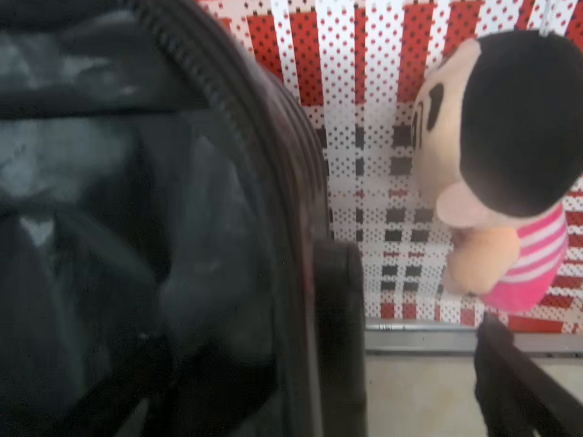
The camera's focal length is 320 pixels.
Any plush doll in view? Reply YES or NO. YES
